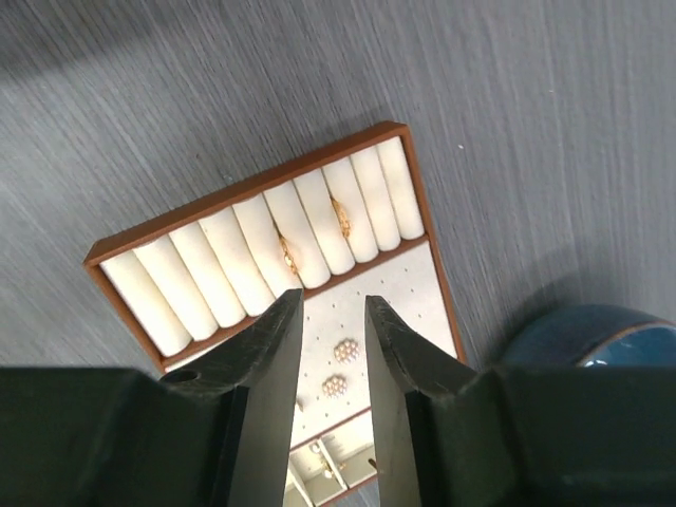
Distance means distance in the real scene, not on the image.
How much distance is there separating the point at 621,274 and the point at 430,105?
21.8 centimetres

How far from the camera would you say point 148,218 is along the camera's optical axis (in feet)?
0.63

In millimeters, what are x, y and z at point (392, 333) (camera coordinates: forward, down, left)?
(103, 20, -13)

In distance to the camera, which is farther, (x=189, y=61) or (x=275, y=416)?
(x=189, y=61)

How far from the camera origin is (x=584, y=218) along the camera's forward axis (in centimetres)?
28.3

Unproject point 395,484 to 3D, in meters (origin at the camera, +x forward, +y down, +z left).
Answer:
(0.076, 0.043, -0.010)

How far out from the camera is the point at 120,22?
0.16 meters

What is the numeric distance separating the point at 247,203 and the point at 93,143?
70mm

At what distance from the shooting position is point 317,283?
20.9 cm

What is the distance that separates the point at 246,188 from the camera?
7.32 inches

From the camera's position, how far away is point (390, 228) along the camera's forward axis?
0.699 feet

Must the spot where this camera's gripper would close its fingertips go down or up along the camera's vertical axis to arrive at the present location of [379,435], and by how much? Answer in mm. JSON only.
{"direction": "down", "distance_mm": 26}

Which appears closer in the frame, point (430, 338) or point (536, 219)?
point (430, 338)

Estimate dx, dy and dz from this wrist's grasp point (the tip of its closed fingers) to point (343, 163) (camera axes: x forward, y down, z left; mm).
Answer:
(44, -60, -5)

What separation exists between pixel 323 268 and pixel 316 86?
8.8 cm

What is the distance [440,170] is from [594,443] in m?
0.21

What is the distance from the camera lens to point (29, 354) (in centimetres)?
19.8

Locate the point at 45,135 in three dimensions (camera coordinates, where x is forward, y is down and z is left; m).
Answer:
(0.169, -0.048, 0.121)

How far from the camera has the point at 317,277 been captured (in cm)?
20.8

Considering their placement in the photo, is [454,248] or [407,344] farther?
[454,248]

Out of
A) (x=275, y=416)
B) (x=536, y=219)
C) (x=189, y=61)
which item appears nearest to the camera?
(x=275, y=416)

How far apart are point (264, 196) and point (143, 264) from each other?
0.06 m

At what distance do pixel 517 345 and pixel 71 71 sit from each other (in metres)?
0.29

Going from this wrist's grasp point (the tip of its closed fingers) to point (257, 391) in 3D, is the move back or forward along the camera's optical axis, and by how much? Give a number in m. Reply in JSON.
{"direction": "back", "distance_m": 0.079}

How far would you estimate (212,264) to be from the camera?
7.48 inches

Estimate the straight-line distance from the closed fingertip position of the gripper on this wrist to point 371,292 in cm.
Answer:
7.4

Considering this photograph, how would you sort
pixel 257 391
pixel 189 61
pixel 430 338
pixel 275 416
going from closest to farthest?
pixel 257 391 < pixel 275 416 < pixel 189 61 < pixel 430 338
